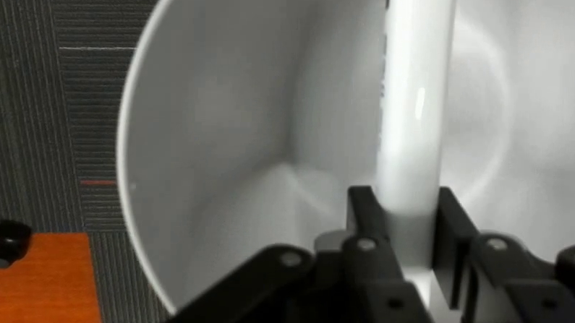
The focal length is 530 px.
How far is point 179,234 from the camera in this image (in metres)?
0.172

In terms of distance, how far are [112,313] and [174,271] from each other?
3.349 ft

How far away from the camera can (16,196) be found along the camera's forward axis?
1.011 m

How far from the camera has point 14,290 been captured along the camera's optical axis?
108.1 centimetres

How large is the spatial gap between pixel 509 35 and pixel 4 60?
3.054 feet

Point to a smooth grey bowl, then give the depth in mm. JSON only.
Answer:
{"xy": [212, 83], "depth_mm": 170}

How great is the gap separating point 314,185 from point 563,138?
0.097 metres

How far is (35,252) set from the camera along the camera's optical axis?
1.050m

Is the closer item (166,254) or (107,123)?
(166,254)

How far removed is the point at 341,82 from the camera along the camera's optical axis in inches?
7.97

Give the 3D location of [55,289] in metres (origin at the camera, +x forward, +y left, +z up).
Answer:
(1.079, 0.466, -0.258)

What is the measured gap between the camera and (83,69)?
92.5 cm

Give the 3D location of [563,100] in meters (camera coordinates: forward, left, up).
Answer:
(0.193, -0.102, 0.023)

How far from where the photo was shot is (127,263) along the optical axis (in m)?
1.055

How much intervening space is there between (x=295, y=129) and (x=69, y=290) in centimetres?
101.2

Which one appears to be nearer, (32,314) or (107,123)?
(107,123)

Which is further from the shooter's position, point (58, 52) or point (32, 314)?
point (32, 314)

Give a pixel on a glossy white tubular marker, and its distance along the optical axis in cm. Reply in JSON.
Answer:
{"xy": [419, 68], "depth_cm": 14.1}

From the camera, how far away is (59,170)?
991 millimetres
